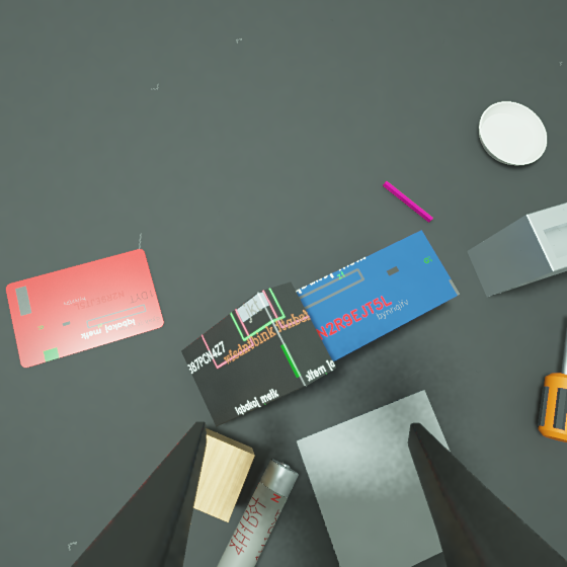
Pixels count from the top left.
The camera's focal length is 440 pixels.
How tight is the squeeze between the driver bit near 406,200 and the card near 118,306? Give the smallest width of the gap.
17.3 cm

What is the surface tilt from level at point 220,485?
0°

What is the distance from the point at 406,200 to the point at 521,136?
11.4 cm

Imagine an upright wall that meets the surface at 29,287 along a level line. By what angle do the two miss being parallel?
90°

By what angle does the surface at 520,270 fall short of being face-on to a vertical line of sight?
90°

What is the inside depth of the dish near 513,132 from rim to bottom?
0.7 cm

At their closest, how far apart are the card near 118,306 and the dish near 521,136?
25.7 cm

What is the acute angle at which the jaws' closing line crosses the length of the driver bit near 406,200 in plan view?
39°

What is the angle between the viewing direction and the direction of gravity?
15°

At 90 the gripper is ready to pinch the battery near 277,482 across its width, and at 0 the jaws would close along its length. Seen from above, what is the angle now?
62°

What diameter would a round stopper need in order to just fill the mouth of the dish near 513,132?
5.1 cm

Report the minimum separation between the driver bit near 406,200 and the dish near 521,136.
6.9 cm

